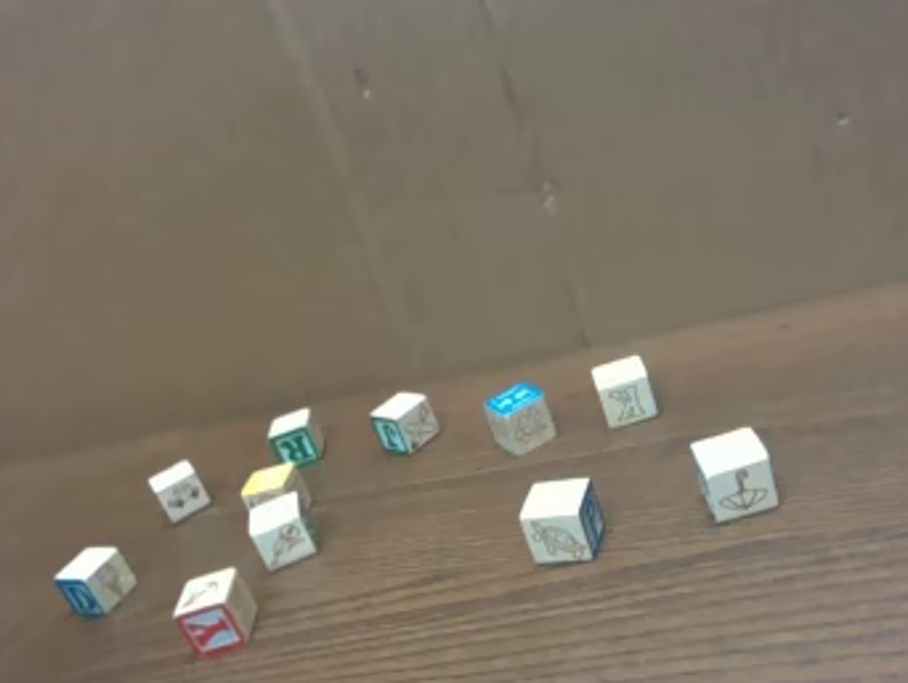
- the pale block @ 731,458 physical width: 3.3cm
